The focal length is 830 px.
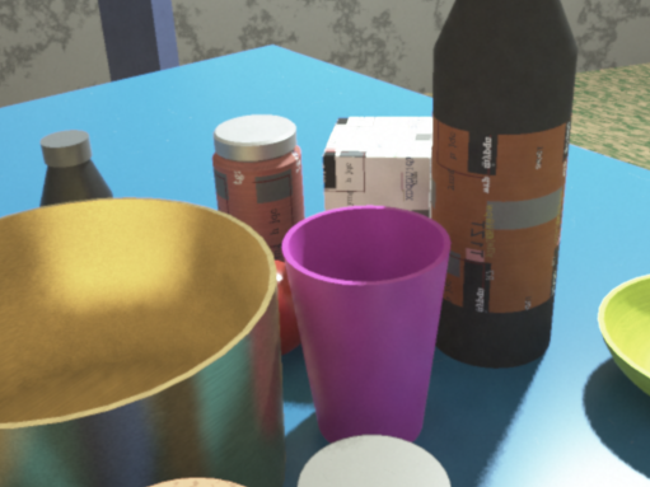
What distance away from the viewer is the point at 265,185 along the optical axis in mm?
571

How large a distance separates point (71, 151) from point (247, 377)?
0.708 feet

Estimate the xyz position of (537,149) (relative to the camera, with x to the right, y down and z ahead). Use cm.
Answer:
(11.2, -5.0, 44.3)

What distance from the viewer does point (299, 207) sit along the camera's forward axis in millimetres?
599

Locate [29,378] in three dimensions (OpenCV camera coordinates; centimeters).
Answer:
(-18.0, 8.2, 50.0)

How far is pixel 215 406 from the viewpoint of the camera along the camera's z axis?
340mm

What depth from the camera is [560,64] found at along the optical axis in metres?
0.426

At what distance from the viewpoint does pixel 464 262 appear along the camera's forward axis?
0.481 meters

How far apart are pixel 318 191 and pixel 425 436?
0.332 meters

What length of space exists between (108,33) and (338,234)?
1436 millimetres

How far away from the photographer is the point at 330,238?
1.487ft

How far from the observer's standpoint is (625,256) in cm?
62.0

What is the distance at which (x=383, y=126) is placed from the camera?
54.6 cm

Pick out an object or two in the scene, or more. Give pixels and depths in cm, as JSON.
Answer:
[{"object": "jar", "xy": [260, 176], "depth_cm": 56.7}, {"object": "cup", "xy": [368, 322], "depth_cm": 39.3}, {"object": "pot", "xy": [41, 355], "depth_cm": 50.0}]

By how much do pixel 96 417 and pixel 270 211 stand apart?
293mm
